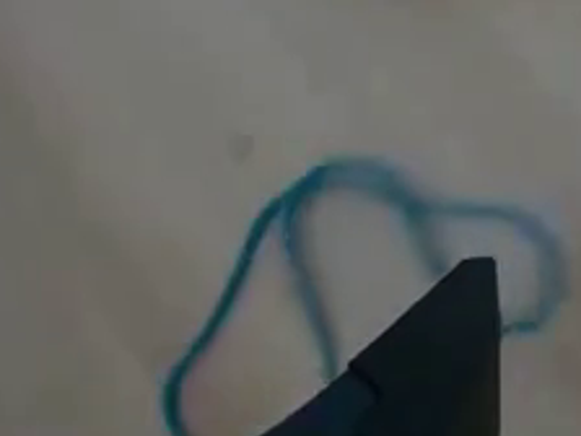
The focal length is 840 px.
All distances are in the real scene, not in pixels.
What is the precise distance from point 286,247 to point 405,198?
34mm

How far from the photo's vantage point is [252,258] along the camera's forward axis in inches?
8.79

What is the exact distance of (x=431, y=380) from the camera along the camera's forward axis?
0.234ft

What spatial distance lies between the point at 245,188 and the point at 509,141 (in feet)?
0.233

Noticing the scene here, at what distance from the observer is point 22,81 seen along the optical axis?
26.2 centimetres

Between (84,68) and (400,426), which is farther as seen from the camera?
(84,68)

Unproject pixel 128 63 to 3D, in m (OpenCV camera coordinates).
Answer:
(-0.042, -0.042, 0.244)

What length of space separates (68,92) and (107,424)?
0.299 ft

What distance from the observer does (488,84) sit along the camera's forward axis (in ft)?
0.625

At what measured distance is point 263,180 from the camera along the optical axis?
222 mm

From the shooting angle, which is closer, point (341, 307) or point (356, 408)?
point (356, 408)

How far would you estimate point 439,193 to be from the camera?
0.197 metres

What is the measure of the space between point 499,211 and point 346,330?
0.048 meters

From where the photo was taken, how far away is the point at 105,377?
246mm

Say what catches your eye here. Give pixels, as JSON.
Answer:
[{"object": "small teal-blue band", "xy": [343, 281]}]

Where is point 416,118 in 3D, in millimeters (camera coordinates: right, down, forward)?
(30, -24, 200)

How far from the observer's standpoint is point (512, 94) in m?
0.188

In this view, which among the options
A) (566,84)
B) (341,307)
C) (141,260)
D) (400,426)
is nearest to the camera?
(400,426)
